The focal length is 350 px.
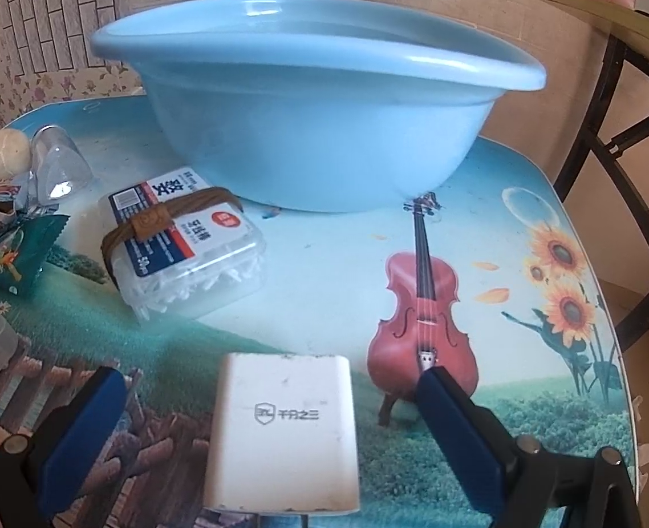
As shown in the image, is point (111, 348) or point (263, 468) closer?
point (263, 468)

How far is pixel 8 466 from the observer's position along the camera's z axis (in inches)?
1.62

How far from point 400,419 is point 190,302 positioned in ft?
0.27

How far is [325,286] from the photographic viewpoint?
147mm

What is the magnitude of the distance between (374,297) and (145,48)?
0.420 feet

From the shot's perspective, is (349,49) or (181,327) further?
(181,327)

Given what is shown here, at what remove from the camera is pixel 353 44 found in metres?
0.08

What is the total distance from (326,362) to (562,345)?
0.405 feet

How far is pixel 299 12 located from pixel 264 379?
298mm

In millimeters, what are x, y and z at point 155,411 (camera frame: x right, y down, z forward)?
(-56, 51, 101)

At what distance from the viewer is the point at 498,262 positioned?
17.1 cm

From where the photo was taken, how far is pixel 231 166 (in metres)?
0.15

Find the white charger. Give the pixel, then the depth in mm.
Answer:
(283, 430), 81 mm

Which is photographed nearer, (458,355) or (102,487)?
(102,487)

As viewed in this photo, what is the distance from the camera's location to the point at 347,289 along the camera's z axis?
0.15 metres

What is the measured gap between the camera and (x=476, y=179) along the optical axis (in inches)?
8.89

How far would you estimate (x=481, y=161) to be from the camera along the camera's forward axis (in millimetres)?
247

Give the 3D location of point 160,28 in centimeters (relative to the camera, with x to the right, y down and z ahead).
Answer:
(-10.5, -16.3, 18.1)
